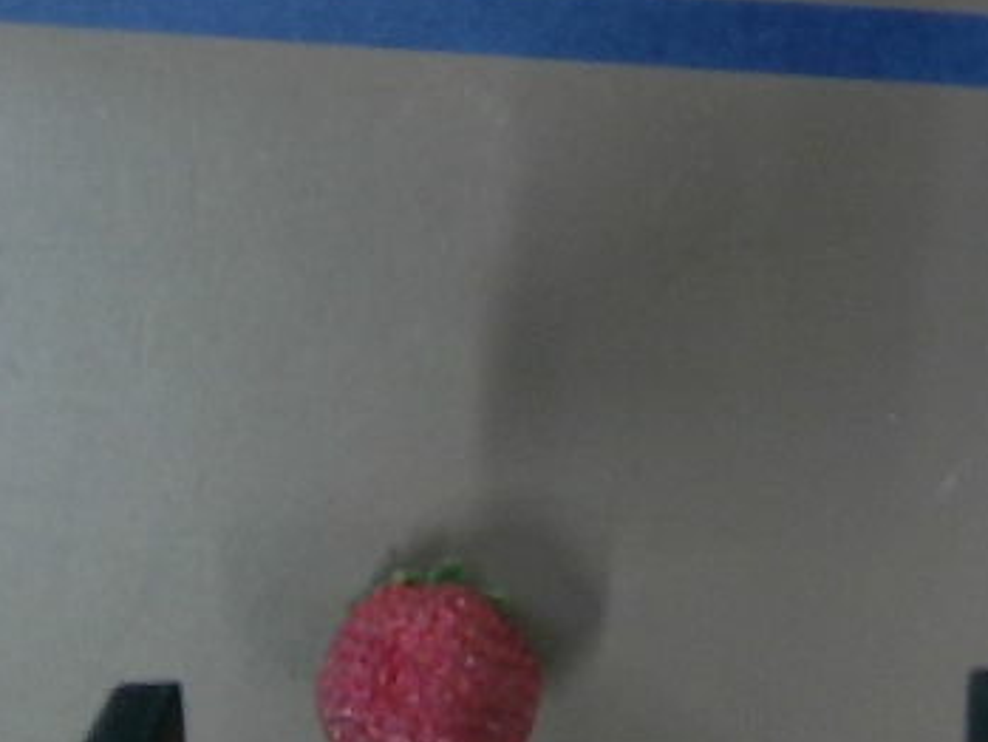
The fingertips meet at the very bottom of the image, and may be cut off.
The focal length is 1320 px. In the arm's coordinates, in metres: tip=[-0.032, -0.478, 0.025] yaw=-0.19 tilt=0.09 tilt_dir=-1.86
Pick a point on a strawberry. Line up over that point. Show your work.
Strawberry: pixel (428, 678)
Going straight down, the gripper lands at: (553, 570)
Offset right in the image ≈ -0.018 m
Offset up in the image ≈ -0.005 m
Image right, in the arm's axes = (cos(yaw), sin(yaw)) = (cos(-0.19), sin(-0.19)) = (0.982, -0.189)
Image up, in the arm's axes = (-sin(yaw), cos(yaw)) = (0.189, 0.982)
Move = offset right × image right + offset up × image up = -0.018 × (0.982, -0.189) + (-0.005) × (0.189, 0.982) = (-0.019, -0.002) m
New position = tip + move = (-0.032, -0.478) + (-0.019, -0.002) = (-0.051, -0.480) m
Length of the move = √((-0.019)² + (-0.002)²) = 0.019 m
Lined up before moving (within 0.02 m)? 0.019 < 0.02, so yes
